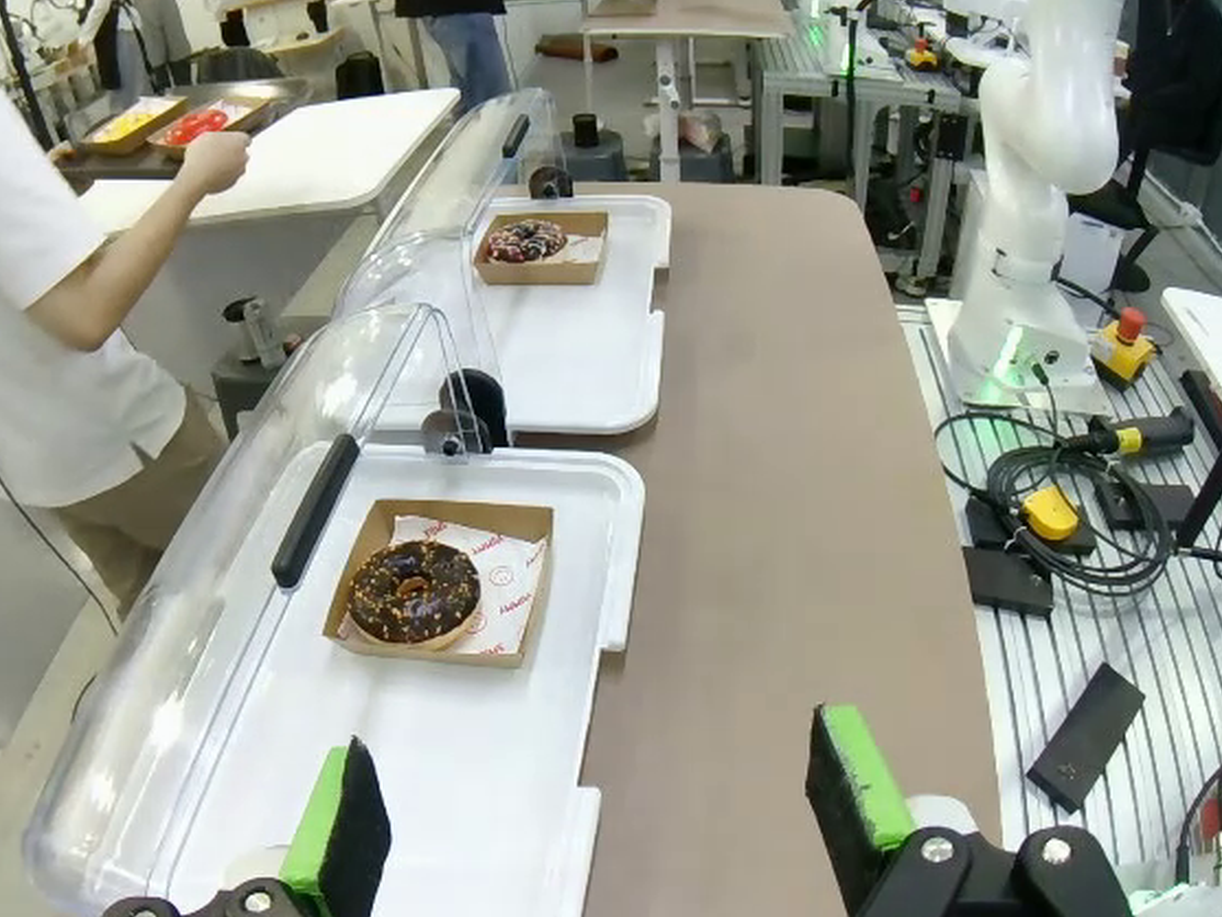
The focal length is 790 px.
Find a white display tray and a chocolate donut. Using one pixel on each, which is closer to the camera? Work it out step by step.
White display tray: at (477, 746), depth ≈ 48.0 cm
Chocolate donut: at (415, 597), depth ≈ 54.5 cm
Compare the depths: 48.0 < 54.5
Closer: white display tray
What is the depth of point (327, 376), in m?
0.508
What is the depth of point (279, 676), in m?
0.532
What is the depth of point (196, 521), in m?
0.436
